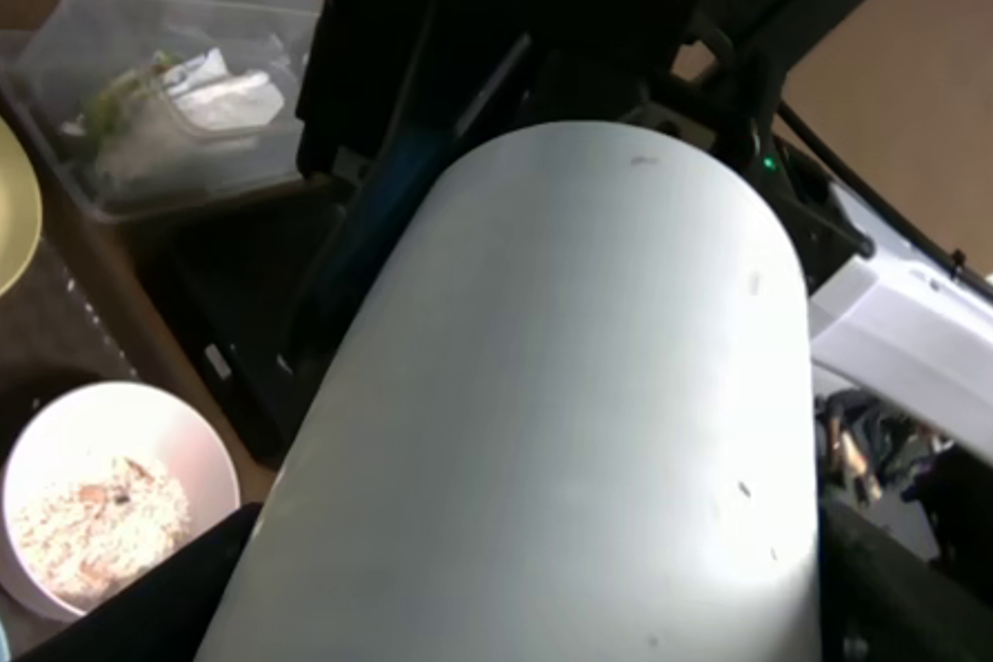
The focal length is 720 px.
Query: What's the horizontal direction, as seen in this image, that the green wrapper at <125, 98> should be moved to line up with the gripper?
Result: Right.
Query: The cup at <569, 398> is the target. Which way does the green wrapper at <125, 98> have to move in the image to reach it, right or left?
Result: Right.
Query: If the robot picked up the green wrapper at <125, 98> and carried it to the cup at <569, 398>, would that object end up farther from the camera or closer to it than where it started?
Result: Closer.
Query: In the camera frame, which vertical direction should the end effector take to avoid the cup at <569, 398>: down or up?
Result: Down.
